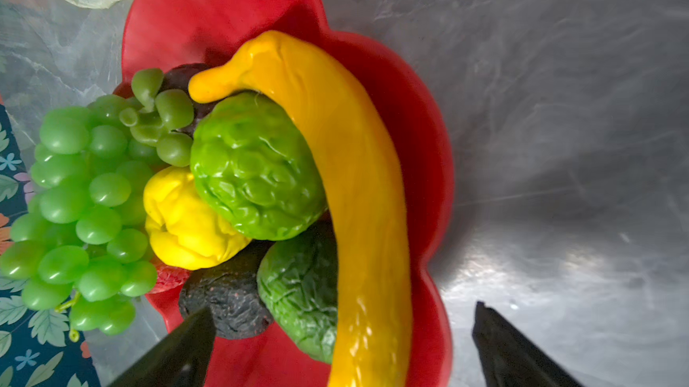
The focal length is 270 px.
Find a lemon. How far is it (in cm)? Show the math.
Location: (188, 223)
Endpoints: (147, 183), (218, 264)
Size in the image = sqrt((218 - 147)**2 + (264 - 183)**2) = 108 px
Real size ~ 5.1 cm
Depth = focal length * real size / size in the image = 270 * 5.1 / 108 = 12.8 cm
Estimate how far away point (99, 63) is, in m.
0.287
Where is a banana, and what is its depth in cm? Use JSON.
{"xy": [356, 187], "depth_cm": 8.7}
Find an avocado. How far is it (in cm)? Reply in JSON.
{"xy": [228, 301], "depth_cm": 13.5}
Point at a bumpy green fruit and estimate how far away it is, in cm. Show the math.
Location: (253, 166)
Endpoints: (211, 110), (300, 233)
Size in the image = sqrt((300 - 211)**2 + (233 - 110)**2) = 152 px
Real size ~ 6.2 cm
Depth = focal length * real size / size in the image = 270 * 6.2 / 152 = 11.0 cm
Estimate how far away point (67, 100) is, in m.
0.345
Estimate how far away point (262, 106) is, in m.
0.110
